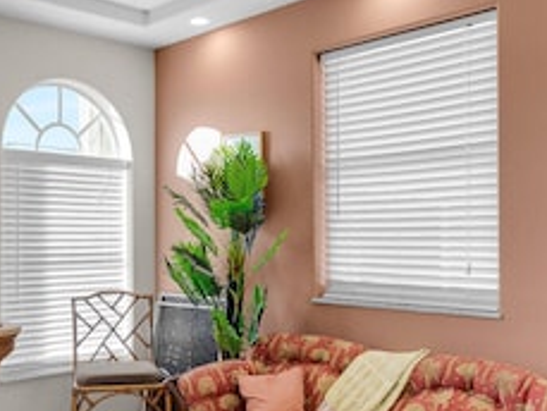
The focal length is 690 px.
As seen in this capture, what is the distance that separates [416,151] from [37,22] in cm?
240

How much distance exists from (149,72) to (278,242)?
1.78 m

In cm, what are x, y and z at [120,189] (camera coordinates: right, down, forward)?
(-108, -11, 471)

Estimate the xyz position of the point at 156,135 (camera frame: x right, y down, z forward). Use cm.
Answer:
(-86, -50, 490)

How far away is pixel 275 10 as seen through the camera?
4.25 meters

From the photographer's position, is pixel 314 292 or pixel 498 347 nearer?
pixel 498 347

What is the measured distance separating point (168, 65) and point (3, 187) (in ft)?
4.91

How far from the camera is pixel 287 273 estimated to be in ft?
13.4

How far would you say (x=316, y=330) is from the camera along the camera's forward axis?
3.93m

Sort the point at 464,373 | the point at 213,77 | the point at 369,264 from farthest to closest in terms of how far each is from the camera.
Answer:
the point at 213,77
the point at 369,264
the point at 464,373

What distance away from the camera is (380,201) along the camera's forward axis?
3798mm

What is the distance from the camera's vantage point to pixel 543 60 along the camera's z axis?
10.6 feet

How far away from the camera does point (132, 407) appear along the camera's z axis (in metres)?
4.63

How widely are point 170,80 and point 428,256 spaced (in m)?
2.23

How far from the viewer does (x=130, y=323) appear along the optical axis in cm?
464

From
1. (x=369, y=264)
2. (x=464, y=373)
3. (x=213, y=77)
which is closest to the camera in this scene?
(x=464, y=373)

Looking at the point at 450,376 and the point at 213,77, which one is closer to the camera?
the point at 450,376

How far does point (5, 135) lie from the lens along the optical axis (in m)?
4.09

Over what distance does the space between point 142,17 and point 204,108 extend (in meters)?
0.70

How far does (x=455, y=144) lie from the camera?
3.55 metres

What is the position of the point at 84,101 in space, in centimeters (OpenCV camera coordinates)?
(-130, -71, 460)

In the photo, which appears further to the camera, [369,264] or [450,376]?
[369,264]

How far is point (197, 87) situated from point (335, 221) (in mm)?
1397
